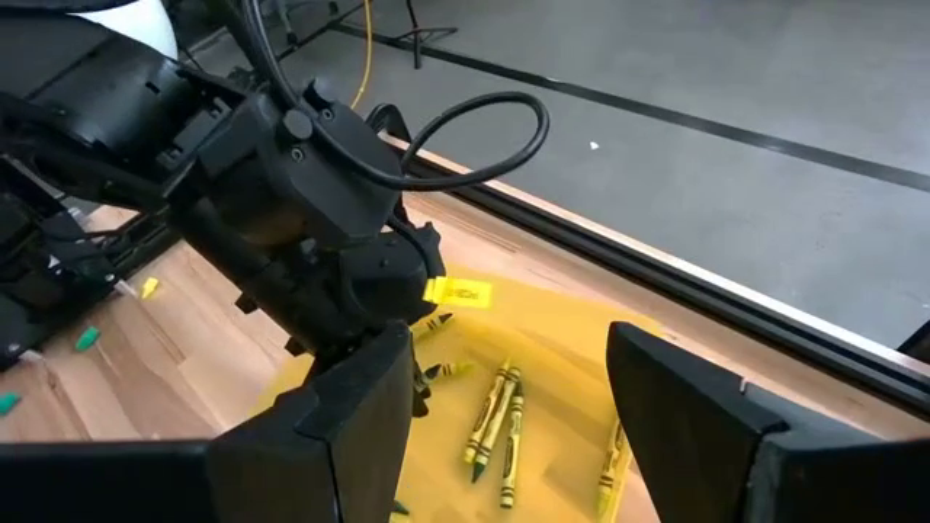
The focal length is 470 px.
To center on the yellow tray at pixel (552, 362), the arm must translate right.
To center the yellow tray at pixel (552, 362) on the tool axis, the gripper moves 5 centimetres right and 16 centimetres down.
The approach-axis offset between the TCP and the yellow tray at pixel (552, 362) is 24 centimetres.
